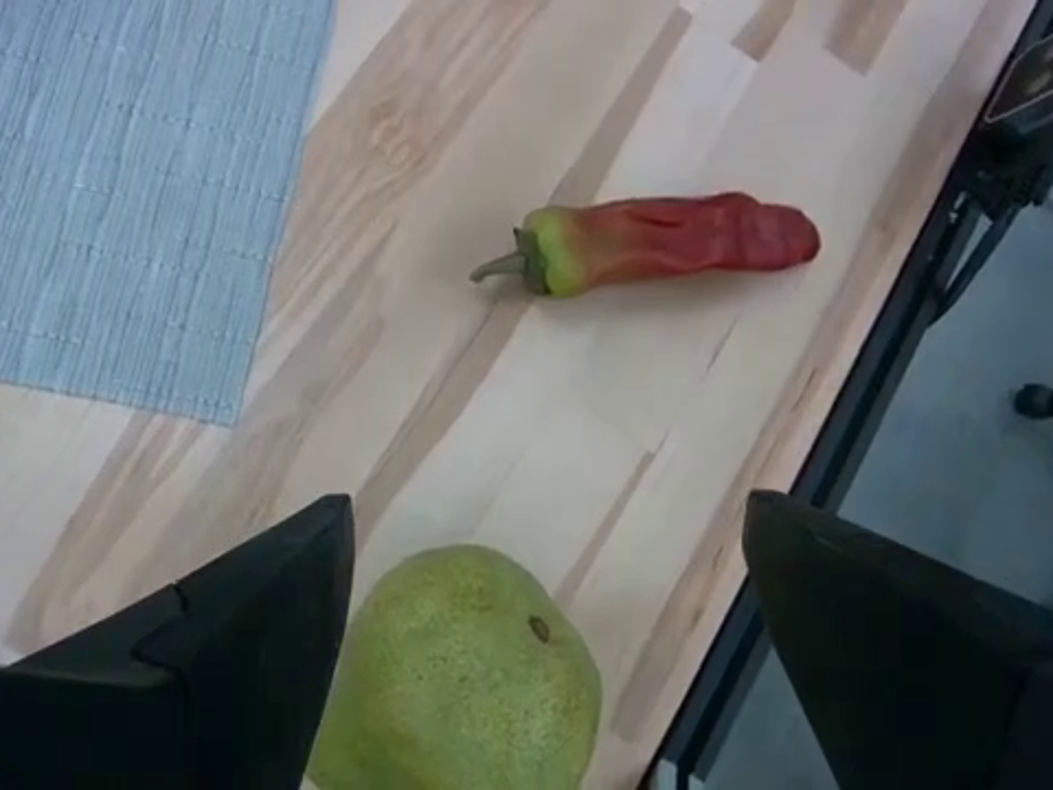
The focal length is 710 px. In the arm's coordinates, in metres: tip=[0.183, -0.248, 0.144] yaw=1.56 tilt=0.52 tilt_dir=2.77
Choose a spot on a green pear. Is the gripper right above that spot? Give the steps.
Green pear: pixel (459, 679)
Spot straight below the gripper: (430, 508)
Error right in the image ≈ -0.001 m
Error up in the image ≈ -0.044 m
Image right, in the arm's axes = (cos(yaw), sin(yaw)) = (cos(1.56), sin(1.56)) = (0.011, 1.000)
Image up, in the arm's axes = (-sin(yaw), cos(yaw)) = (-1.000, 0.011)
Move = error right × image right + error up × image up = -0.001 × (0.011, 1.000) + (-0.044) × (-1.000, 0.011) = (0.044, -0.001) m
New position = tip + move = (0.183, -0.248) + (0.044, -0.001) = (0.227, -0.249) m
Distance to move = √(0.044² + (-0.001)²) = 0.044 m
Lined up (within 0.02 m)? 0.044 ≥ 0.02, so no
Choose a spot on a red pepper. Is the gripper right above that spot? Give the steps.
Red pepper: pixel (654, 238)
Spot straight below the gripper: (430, 508)
Error right in the image ≈ 0.076 m
Error up in the image ≈ 0.097 m
Image right, in the arm's axes = (cos(yaw), sin(yaw)) = (cos(1.56), sin(1.56)) = (0.011, 1.000)
Image up, in the arm's axes = (-sin(yaw), cos(yaw)) = (-1.000, 0.011)
Move = error right × image right + error up × image up = 0.076 × (0.011, 1.000) + 0.097 × (-1.000, 0.011) = (-0.096, 0.077) m
New position = tip + move = (0.183, -0.248) + (-0.096, 0.077) = (0.087, -0.171) m
Distance to move = √((-0.096)² + 0.077²) = 0.123 m
Lined up (within 0.02 m)? 0.123 ≥ 0.02, so no
